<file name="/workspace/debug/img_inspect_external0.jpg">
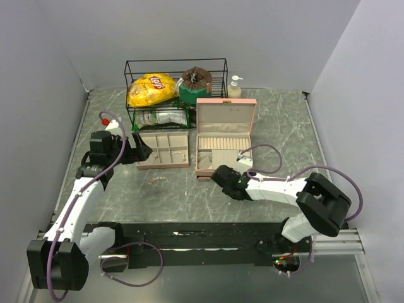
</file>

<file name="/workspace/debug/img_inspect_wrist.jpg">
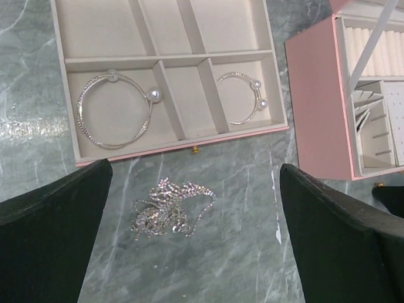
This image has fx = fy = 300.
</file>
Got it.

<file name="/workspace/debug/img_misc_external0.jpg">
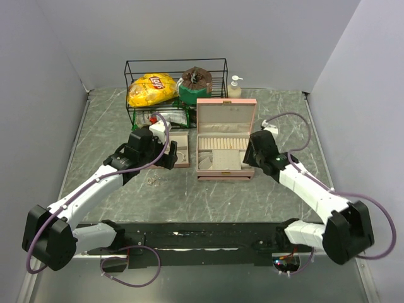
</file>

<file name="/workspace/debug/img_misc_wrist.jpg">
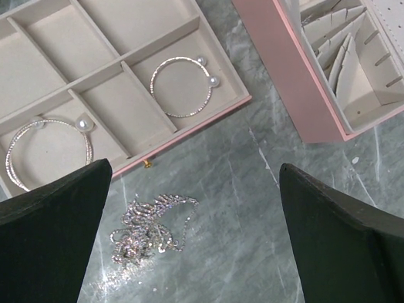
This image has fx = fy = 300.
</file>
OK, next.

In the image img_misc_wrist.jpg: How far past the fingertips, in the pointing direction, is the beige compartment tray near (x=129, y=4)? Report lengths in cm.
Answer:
19.5
